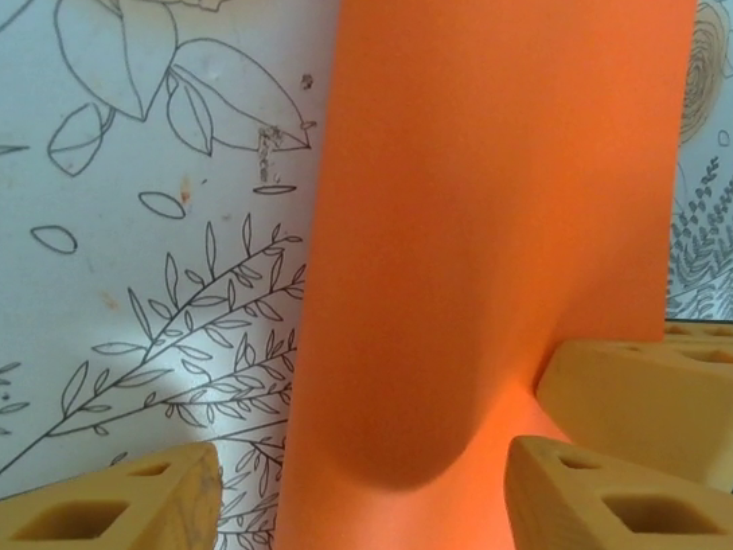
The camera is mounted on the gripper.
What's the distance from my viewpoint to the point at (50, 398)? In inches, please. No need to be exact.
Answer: about 3 in
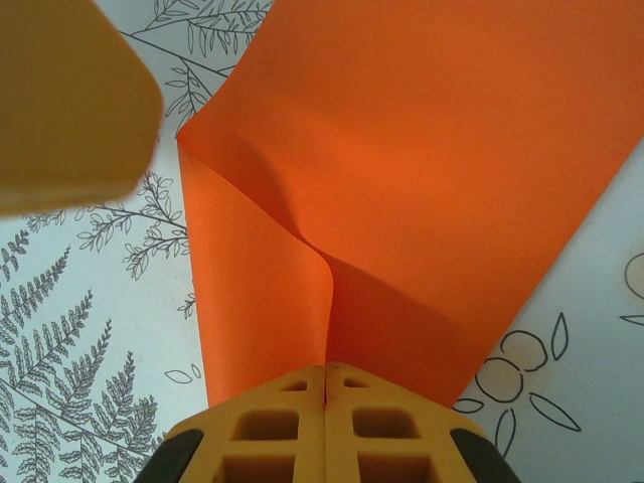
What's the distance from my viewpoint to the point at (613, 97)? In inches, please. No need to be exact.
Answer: about 3 in
